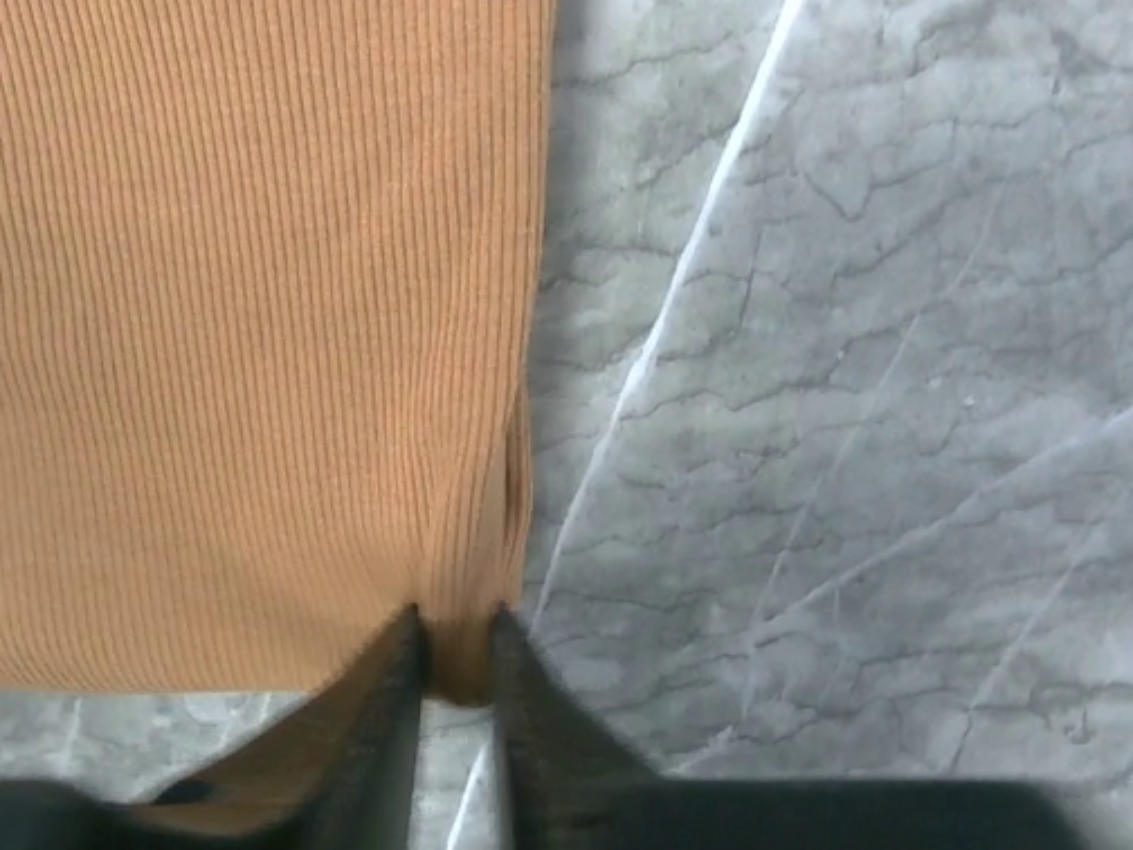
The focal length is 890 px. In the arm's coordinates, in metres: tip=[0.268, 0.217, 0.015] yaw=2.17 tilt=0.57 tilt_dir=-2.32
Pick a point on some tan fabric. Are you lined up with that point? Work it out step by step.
Tan fabric: pixel (142, 282)
Spot straight below the gripper: (456, 634)
Gap right in the image ≈ -0.046 m
Gap up in the image ≈ 0.057 m
Image right, in the arm's axes = (cos(yaw), sin(yaw)) = (cos(2.17), sin(2.17)) = (-0.564, 0.826)
Image up, in the arm's axes = (-sin(yaw), cos(yaw)) = (-0.826, -0.564)
Move = gap right · image right + gap up · image up = -0.046 · (-0.564, 0.826) + 0.057 · (-0.826, -0.564) = (-0.021, -0.070) m
New position = tip + move = (0.268, 0.217) + (-0.021, -0.070) = (0.247, 0.147) m
Distance to move = √((-0.021)² + (-0.070)²) = 0.073 m
Lined up (within 0.02 m)? 0.073 ≥ 0.02, so no
